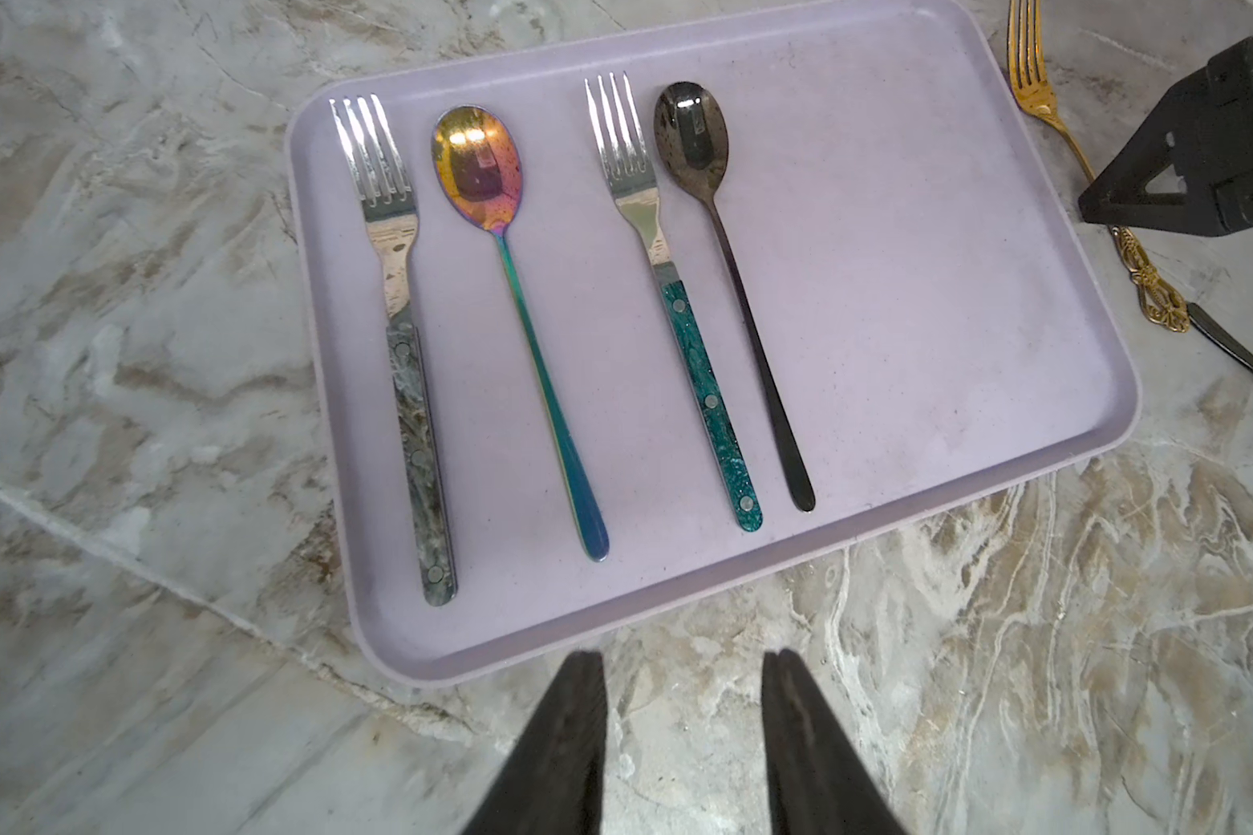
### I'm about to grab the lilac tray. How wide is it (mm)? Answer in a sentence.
For the lilac tray, the width is 271 millimetres.

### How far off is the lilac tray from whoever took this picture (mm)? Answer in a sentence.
The estimated depth of the lilac tray from the camera is 285 millimetres.

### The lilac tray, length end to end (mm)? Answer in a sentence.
The maximum extent of the lilac tray is roughly 388 millimetres.

